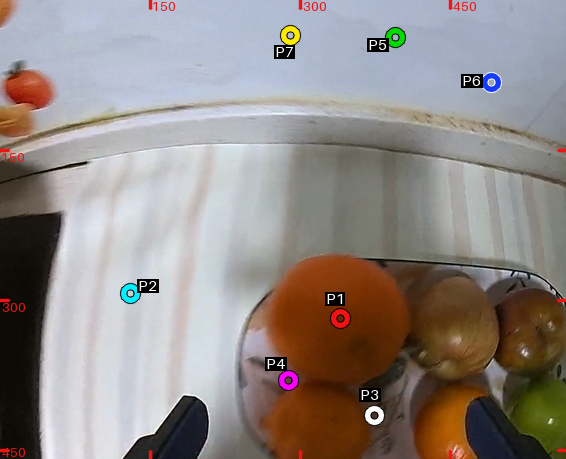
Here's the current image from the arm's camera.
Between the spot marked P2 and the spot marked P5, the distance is 273 millimeters.
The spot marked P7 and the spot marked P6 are 149 millimeters apart.
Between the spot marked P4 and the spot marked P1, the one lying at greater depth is the spot marked P4.
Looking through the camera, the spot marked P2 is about 267 millimeters away.
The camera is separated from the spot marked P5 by 200 millimeters.
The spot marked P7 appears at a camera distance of 211 millimeters.
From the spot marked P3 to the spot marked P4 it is 65 millimeters.
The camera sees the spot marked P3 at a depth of 209 millimeters.
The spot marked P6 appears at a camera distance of 214 millimeters.
